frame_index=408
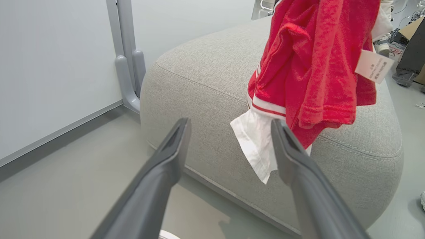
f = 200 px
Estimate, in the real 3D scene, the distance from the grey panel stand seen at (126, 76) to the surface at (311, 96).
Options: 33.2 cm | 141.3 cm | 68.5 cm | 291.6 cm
68.5 cm
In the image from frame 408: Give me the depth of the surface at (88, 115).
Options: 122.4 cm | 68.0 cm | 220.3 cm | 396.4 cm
68.0 cm
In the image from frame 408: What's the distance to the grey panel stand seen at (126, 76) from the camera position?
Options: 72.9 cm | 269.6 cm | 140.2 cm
72.9 cm
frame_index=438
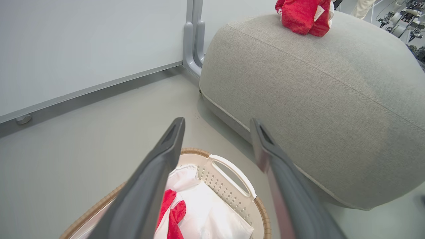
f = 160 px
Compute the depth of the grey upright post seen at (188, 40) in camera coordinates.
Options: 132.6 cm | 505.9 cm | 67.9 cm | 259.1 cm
67.9 cm
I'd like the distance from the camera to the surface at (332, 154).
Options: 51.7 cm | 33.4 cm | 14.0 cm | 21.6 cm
33.4 cm
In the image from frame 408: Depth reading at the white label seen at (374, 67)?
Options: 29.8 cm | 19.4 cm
19.4 cm
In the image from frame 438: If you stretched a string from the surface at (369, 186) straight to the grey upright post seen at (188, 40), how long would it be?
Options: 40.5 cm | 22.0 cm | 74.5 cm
74.5 cm
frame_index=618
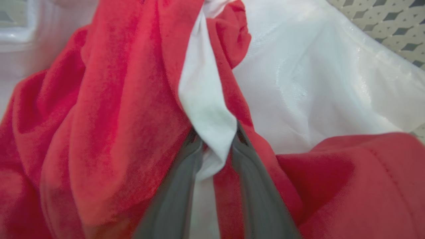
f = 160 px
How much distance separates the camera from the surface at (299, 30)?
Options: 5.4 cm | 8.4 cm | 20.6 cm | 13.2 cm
13.2 cm
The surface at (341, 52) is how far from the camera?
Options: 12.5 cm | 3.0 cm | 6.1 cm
12.5 cm
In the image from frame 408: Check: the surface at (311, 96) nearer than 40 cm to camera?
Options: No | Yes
Yes
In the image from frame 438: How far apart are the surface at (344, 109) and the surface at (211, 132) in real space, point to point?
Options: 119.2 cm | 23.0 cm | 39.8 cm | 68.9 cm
39.8 cm
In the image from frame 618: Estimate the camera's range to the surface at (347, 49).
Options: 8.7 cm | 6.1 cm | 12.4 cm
12.4 cm
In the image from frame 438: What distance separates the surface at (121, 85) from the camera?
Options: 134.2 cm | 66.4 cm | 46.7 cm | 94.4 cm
66.4 cm
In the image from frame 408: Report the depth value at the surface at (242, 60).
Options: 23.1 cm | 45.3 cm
45.3 cm
